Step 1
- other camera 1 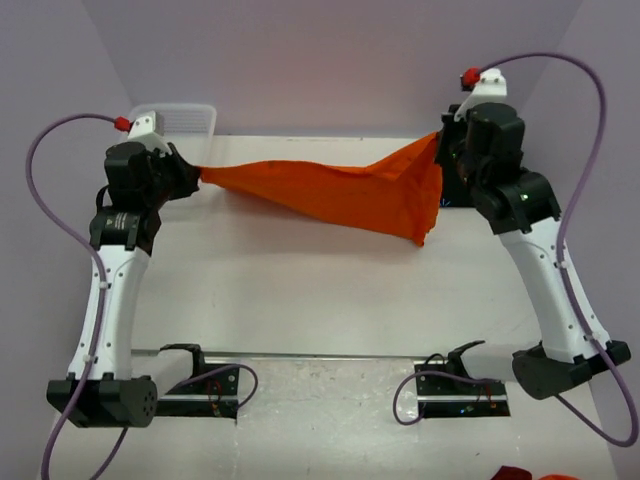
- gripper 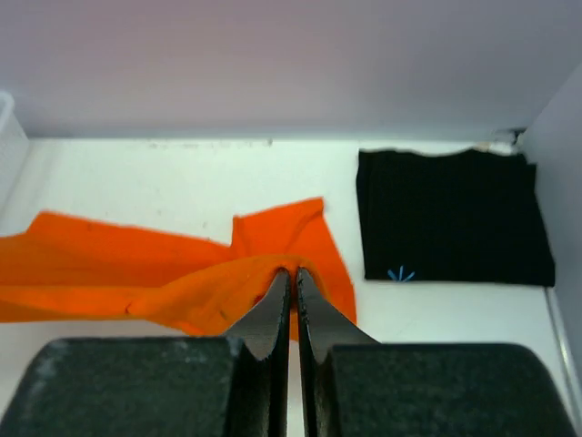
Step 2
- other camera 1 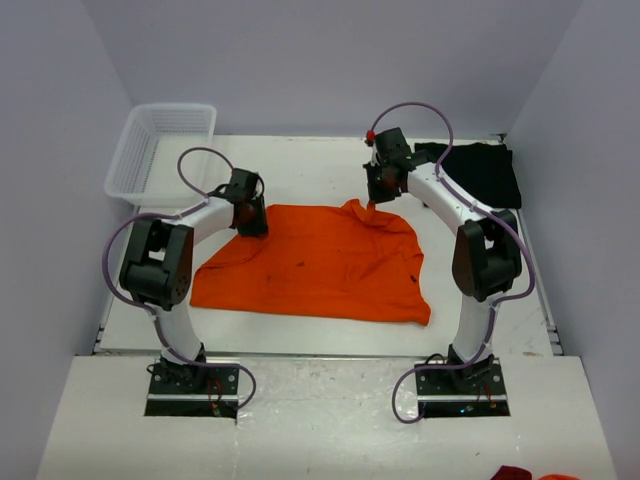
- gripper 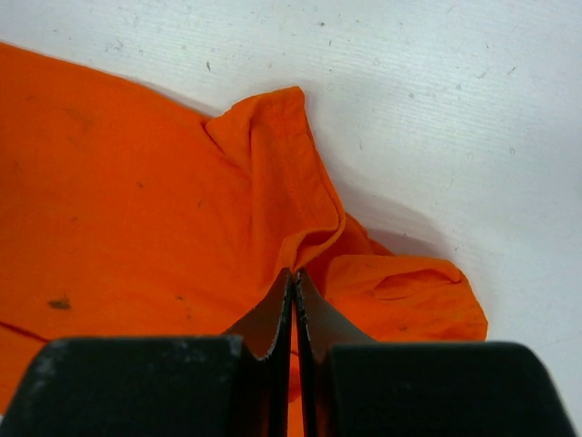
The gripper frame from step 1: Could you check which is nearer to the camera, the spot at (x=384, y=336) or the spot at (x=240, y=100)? The spot at (x=384, y=336)
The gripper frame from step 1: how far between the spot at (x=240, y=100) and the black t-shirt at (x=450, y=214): 0.409 m
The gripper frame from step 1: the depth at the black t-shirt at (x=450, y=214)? 0.580 m
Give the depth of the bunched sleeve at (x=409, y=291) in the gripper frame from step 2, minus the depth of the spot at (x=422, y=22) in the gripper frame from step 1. -0.257 m
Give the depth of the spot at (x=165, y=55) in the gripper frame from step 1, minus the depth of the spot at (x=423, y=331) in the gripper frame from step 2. 0.310 m
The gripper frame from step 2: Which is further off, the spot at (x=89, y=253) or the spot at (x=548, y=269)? The spot at (x=89, y=253)
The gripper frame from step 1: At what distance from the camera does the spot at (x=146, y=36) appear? 0.527 m
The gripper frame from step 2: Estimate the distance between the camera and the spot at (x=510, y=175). 0.218 m
